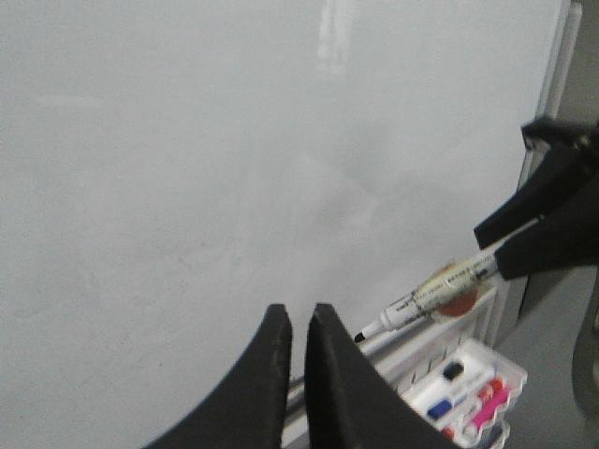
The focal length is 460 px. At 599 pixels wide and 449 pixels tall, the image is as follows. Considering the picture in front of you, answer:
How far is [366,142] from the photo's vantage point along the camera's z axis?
0.329 meters

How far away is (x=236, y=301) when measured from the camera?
10.82 inches

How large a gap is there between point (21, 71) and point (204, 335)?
16.2 centimetres

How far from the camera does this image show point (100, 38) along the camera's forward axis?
18.4 centimetres

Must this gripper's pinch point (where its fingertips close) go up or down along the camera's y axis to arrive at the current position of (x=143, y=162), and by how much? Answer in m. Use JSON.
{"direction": "up", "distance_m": 0.053}

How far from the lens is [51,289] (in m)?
0.196

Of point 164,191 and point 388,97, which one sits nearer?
point 164,191

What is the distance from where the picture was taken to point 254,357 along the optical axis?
0.281 feet

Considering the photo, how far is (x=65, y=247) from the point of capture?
0.195m

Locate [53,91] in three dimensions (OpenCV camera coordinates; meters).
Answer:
(-0.094, -0.044, 0.177)

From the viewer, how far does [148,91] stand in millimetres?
202

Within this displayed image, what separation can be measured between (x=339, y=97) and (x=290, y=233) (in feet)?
0.300

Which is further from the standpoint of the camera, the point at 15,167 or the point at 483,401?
the point at 483,401

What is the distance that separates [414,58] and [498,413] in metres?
0.445

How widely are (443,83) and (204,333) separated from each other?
27.1cm

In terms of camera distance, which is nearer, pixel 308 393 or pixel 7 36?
pixel 308 393

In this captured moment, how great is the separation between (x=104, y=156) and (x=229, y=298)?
0.114 m

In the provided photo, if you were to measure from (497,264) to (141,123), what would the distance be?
20.4 centimetres

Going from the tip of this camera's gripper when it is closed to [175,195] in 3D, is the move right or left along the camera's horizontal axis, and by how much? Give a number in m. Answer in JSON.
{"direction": "left", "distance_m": 0.060}

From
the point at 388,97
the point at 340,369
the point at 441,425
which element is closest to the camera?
the point at 340,369

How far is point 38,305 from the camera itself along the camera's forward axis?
19.4cm

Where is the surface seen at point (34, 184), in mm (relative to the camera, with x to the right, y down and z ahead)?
(-103, -8, 181)

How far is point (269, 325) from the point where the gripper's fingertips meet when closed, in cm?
2.0

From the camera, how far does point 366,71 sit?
30.6cm

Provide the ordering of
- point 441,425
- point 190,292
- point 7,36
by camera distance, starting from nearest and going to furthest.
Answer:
point 7,36 → point 190,292 → point 441,425

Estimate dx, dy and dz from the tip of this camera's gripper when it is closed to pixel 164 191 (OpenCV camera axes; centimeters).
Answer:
(-6.4, -4.0, 10.4)

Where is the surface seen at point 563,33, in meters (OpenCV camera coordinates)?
(0.310, -0.203, 0.547)
